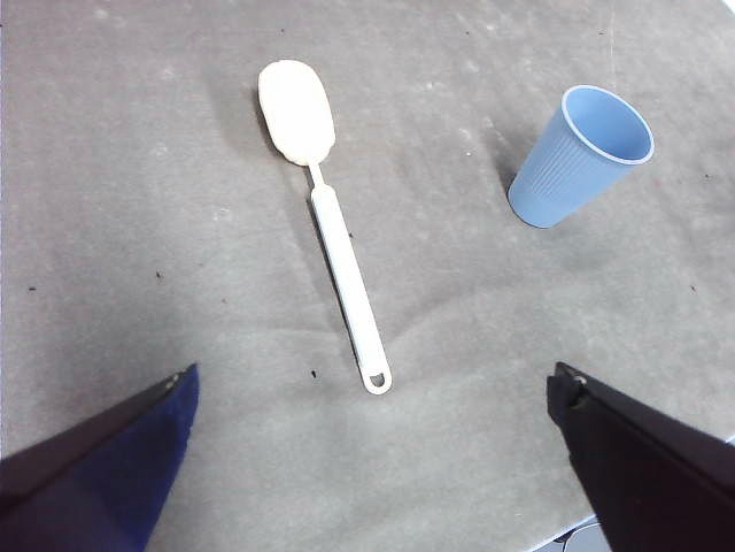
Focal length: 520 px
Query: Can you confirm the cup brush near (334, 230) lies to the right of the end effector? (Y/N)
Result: N
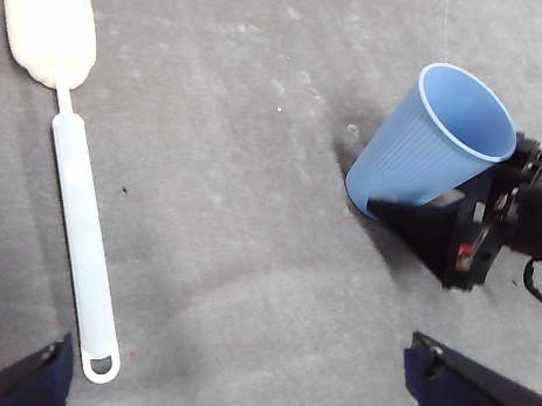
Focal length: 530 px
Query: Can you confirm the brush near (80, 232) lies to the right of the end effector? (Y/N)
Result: N
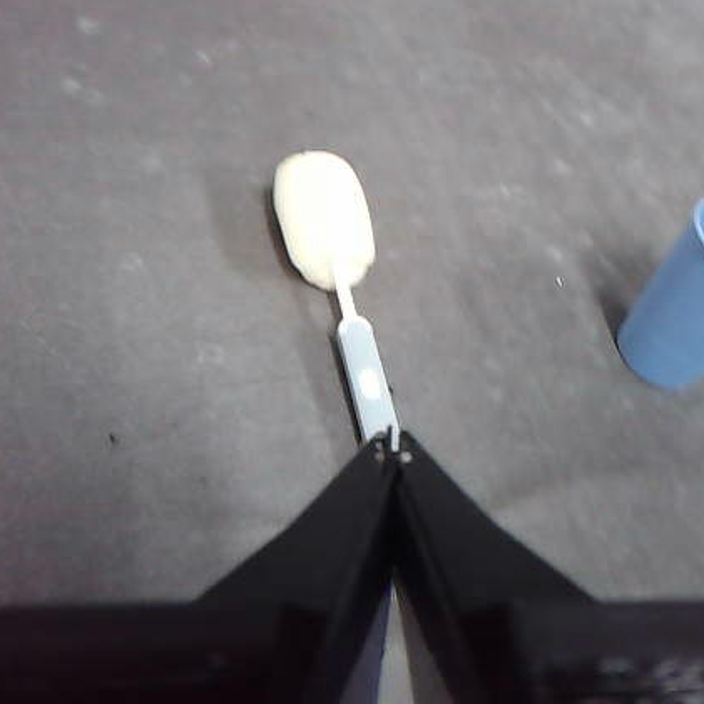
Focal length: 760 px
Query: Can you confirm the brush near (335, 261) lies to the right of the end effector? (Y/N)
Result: N
